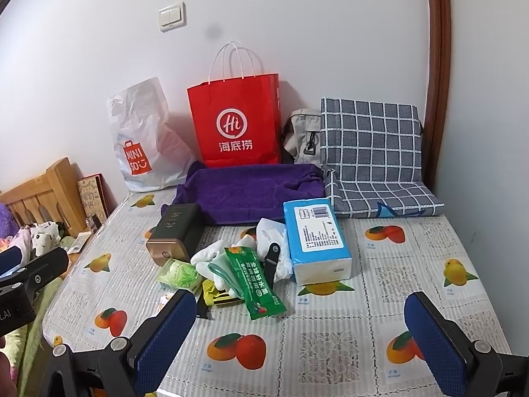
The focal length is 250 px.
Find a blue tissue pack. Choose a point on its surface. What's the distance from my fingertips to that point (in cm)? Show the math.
Where the fingertips would meet: at (302, 289), depth: about 12.9 cm
Blue tissue pack: at (318, 240), depth: about 38.3 cm
Forward = object depth - fingertip depth = 38.3 - 12.9 = 25.4 cm
Right of the fingertips: about 2.6 cm
Down from the fingertips: about -0.8 cm
Distance = sqrt(forward^2 + right^2 + down^2) = sqrt(25.4^2 + 2.6^2 + (-0.8)^2) = 25.5 cm
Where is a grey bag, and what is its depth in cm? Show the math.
Position in the image: (302, 138)
Opposite edges: (300, 108), (300, 164)
Span in the image = 164 - 108 = 56 px
Real span: about 15.1 cm
Distance = focal length * real span / span in the image = 250 * 15.1 / 56 = 67.4 cm
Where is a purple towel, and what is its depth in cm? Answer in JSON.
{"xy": [256, 194], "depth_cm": 59.5}
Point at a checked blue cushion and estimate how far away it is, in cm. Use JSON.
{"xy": [372, 150], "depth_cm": 57.8}
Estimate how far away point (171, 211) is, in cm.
45.1
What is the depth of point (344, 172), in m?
0.588
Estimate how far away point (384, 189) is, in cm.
57.5
